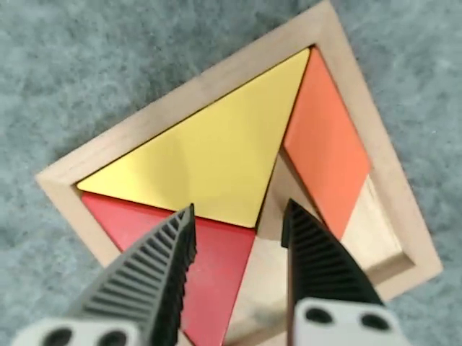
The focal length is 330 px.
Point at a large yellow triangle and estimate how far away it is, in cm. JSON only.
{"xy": [210, 159], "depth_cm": 11.4}
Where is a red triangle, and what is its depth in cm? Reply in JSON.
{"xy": [217, 274], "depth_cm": 12.8}
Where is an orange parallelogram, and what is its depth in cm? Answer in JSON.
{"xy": [325, 166], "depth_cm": 11.8}
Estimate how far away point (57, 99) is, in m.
0.123
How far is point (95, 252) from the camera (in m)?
0.123
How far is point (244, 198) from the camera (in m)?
0.119
